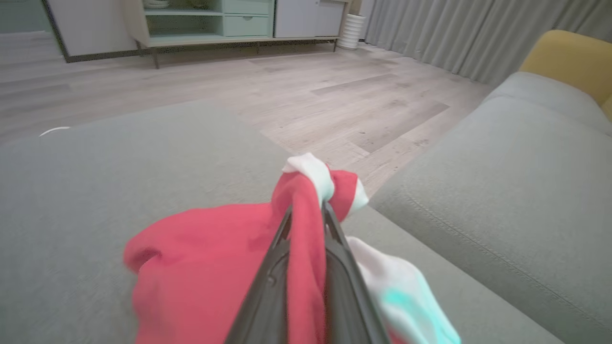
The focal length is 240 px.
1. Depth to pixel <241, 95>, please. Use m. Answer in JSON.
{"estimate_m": 1.48}
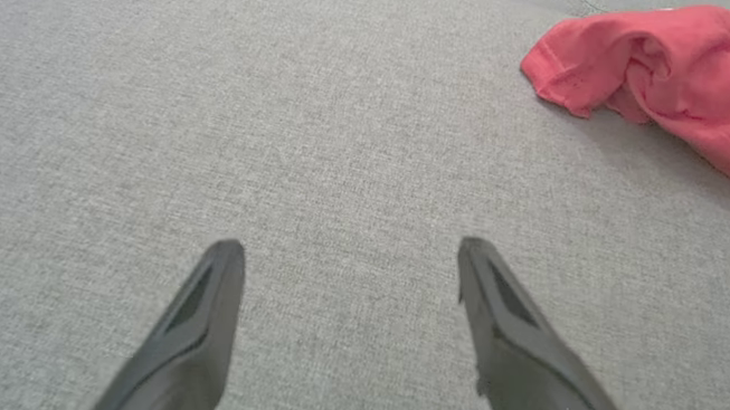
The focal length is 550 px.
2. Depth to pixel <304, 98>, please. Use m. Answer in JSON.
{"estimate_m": 0.24}
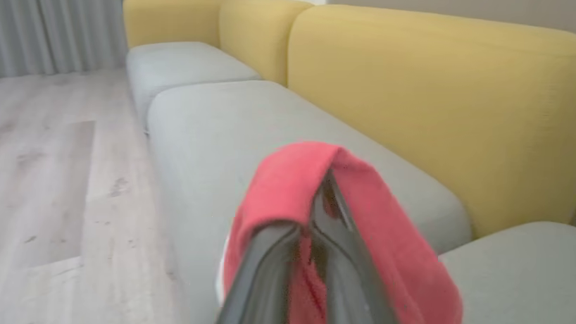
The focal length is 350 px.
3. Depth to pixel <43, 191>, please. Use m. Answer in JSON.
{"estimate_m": 1.36}
